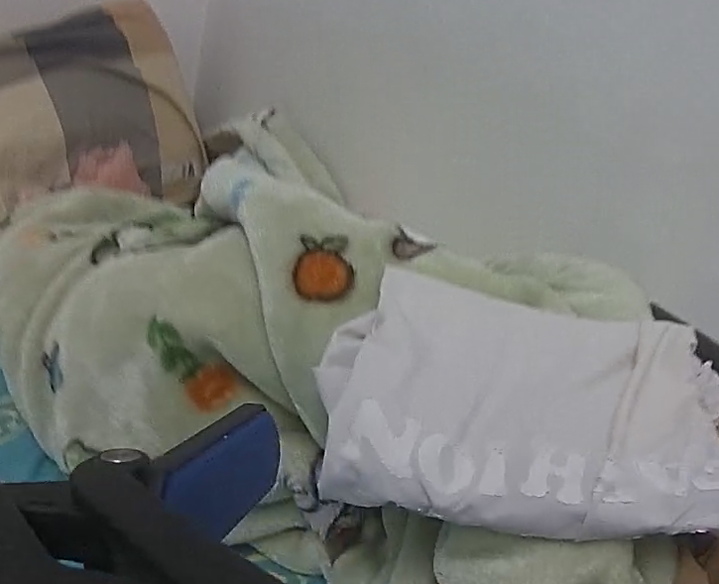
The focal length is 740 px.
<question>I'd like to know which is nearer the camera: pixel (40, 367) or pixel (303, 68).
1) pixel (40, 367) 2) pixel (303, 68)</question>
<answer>1) pixel (40, 367)</answer>
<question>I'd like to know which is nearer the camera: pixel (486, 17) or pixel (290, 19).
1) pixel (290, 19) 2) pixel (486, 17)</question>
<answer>2) pixel (486, 17)</answer>
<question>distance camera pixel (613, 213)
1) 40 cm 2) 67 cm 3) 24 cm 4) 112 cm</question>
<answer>2) 67 cm</answer>
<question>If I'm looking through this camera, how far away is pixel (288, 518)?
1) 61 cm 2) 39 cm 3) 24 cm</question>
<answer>1) 61 cm</answer>
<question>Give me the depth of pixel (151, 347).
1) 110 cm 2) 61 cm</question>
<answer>2) 61 cm</answer>
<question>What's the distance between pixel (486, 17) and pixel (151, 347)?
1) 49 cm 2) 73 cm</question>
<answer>1) 49 cm</answer>
